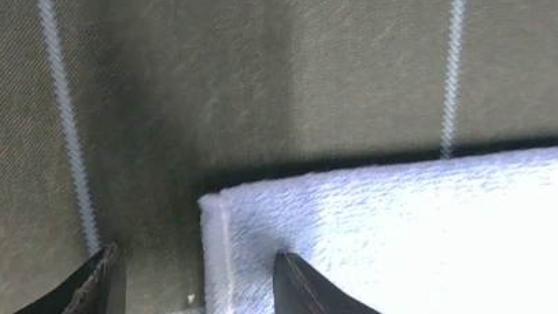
1. Left of the end effector or right of it, where's the towel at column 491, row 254?
Right
2. I need the approach-axis distance from the fingertips to the towel. Report lengths in mm.
10 mm
